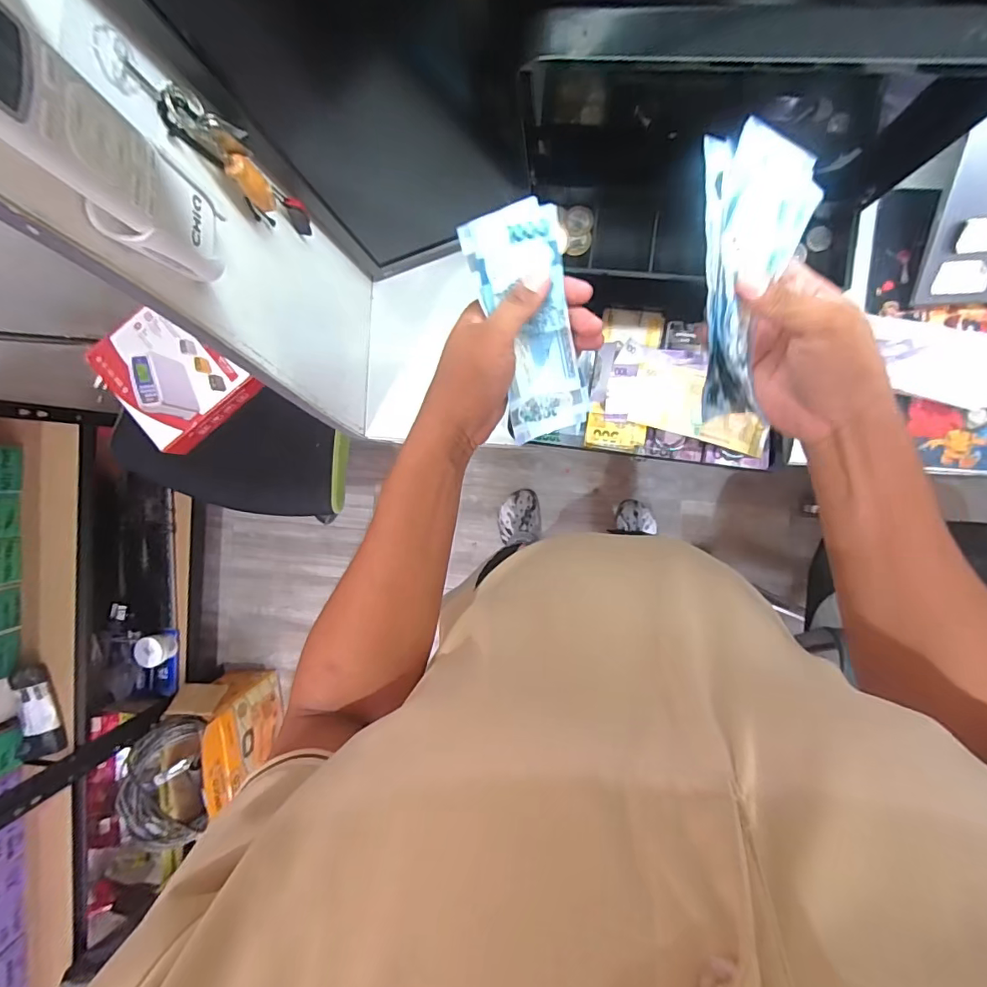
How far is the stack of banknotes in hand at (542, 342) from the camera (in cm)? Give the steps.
Opposite edges: (503, 207), (563, 429)
Actual size ~ 17.0 cm
Size in pixels = sqrt((563 - 503)**2 + (429 - 207)**2) = 230 px
Focal length ~ 490 px
Distance = focal length * actual size / size in pixels = 490 * 17.0 / 230 = 36.2 cm
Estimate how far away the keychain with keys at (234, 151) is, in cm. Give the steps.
Opposite edges: (163, 90), (311, 236)
Actual size ~ 15.4 cm
Size in pixels = sqrt((311 - 163)**2 + (236 - 90)**2) = 208 px
Distance = focal length * actual size / size in pixels = 490 * 15.4 / 208 = 36.3 cm
